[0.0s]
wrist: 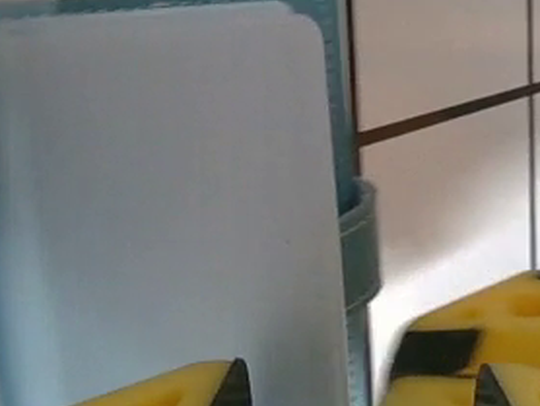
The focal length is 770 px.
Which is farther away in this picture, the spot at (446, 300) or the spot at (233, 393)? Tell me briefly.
the spot at (446, 300)
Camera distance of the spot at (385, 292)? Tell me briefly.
21.2 cm from the camera.
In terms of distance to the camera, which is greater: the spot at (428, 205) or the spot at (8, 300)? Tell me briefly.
the spot at (428, 205)
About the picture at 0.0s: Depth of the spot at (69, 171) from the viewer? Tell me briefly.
Roughly 10.8 cm.
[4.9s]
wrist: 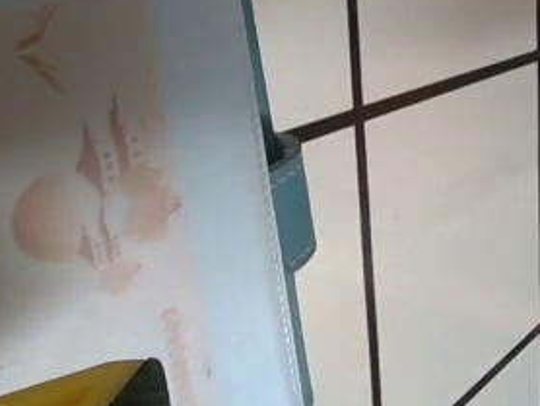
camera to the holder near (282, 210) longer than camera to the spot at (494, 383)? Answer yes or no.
No.
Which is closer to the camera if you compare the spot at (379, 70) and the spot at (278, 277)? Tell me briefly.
Looks like the spot at (278, 277).
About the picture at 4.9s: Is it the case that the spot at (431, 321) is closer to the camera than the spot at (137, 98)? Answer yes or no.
No.
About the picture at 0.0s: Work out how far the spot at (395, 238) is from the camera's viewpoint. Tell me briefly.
Approximately 21.2 cm.
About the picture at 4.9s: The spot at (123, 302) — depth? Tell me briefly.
Approximately 12.5 cm.
